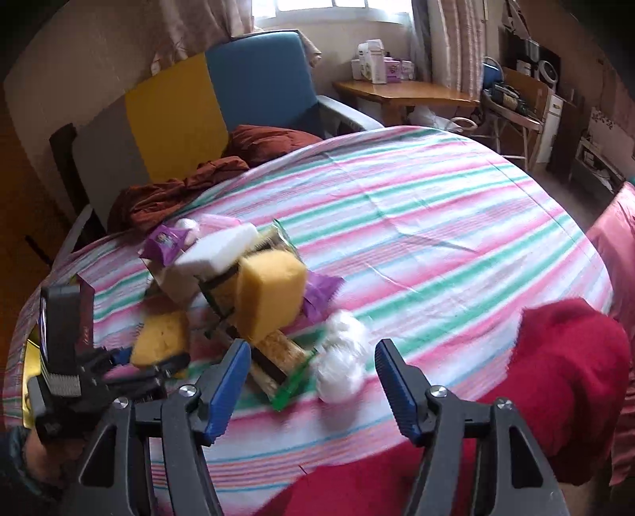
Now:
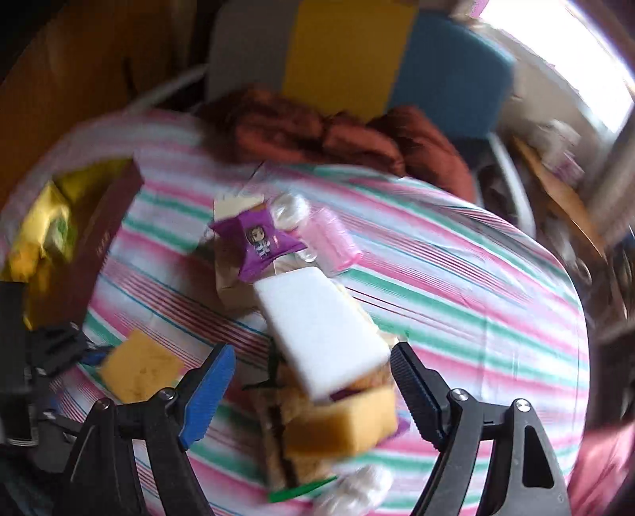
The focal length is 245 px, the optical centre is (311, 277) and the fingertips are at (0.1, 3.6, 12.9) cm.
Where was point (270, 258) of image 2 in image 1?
[178, 248]
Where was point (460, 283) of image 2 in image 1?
[327, 190]
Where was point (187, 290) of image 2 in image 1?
[151, 316]
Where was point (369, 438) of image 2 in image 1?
[280, 278]
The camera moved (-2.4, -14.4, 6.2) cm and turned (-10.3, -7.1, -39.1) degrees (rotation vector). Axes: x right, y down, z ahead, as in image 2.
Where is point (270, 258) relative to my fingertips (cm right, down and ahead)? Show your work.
Same point in image 1: (178, 248)
Lens distortion: too large to triangulate
Depth ≈ 18.1 cm
Right of the camera = (x - centre x) × depth / focal length = (270 - 311) × 18.1 / 245 = -3.0 cm
Down from the camera = (y - centre y) × depth / focal length = (258 - 277) × 18.1 / 245 = -1.4 cm
From the fingertips = (right, down, depth) - fingertips = (-3.0, -1.4, 18.1) - (0.1, 3.6, 12.9) = (-3.1, -5.0, 5.2) cm
Would closing now pinch that exact spot? no
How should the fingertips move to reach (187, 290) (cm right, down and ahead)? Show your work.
Same point in image 1: (151, 316)
Lens distortion: too large to triangulate
Depth ≈ 22.8 cm
Right of the camera ≈ -12.8 cm
Down from the camera ≈ 1.4 cm
From the fingertips = (right, down, depth) - fingertips = (-12.8, 1.4, 22.8) - (0.1, 3.6, 12.9) = (-12.9, -2.2, 9.9) cm
Would closing now pinch that exact spot? no
